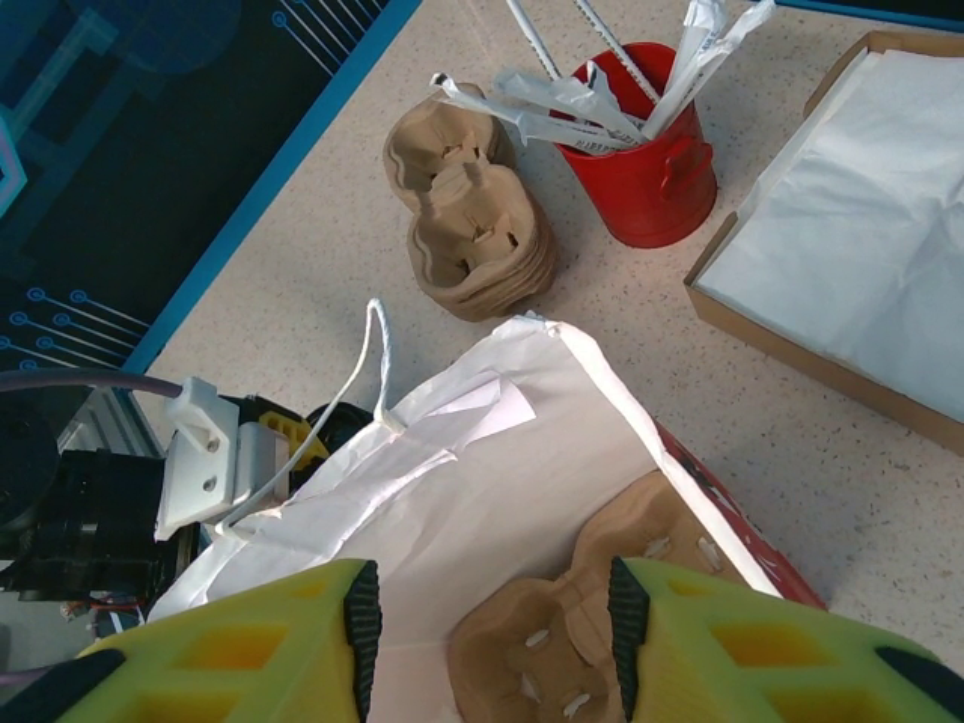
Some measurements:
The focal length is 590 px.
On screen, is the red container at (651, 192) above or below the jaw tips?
above
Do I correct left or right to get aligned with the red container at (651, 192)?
right
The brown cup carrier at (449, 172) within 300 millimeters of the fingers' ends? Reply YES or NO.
NO
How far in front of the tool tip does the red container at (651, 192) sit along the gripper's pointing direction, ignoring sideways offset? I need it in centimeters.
34.6
